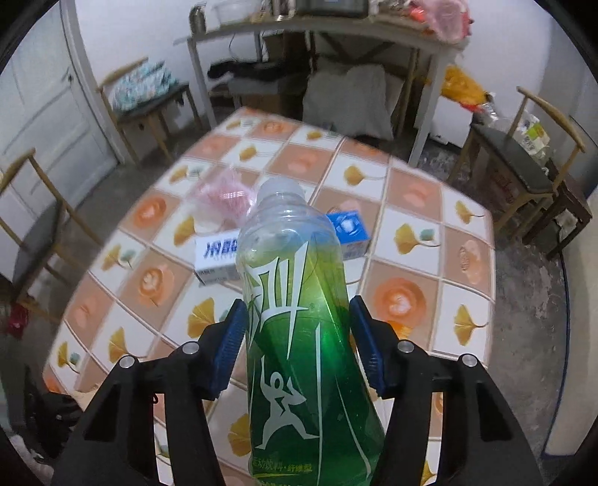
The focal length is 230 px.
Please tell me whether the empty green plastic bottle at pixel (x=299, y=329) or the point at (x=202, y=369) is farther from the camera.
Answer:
The empty green plastic bottle at pixel (x=299, y=329) is more distant.
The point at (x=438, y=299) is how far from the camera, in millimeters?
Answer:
I'd say 242 mm.
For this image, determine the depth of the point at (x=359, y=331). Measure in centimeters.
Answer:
Depth: 10 cm.
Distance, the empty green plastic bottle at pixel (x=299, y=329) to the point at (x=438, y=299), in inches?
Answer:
That's roughly 9 in.
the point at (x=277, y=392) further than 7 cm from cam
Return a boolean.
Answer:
true
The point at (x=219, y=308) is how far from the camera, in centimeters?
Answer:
25 cm from the camera.
